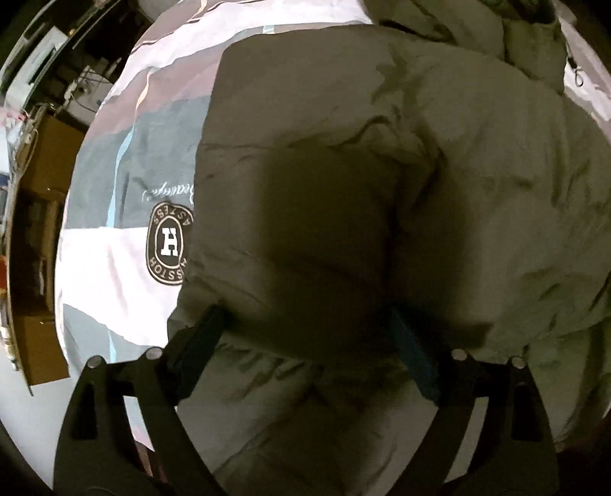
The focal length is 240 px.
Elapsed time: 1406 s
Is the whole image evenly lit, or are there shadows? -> There are dark shadows, including over the middle of the dark fabric near the gripper.
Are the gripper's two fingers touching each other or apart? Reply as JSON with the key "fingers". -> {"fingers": "apart"}
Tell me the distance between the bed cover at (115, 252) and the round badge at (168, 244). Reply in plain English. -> Estimated: 8.4 centimetres.
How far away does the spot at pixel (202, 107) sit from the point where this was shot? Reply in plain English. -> Depth: 19.1 centimetres.
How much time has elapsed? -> 1406 s
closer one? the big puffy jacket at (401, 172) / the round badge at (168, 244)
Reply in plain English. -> I'd say the big puffy jacket.
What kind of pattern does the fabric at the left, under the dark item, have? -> Wide stripes
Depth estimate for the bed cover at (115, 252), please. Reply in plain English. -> Approximately 19.4 centimetres.
